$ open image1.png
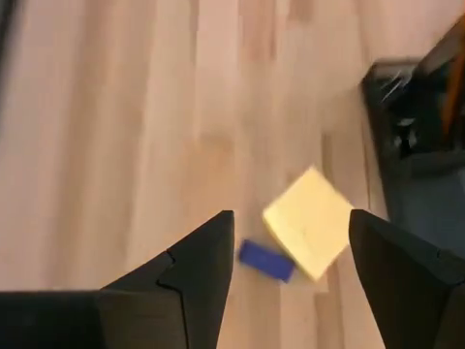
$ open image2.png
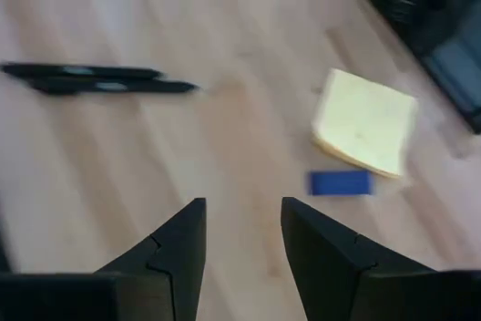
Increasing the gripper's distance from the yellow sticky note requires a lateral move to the left.
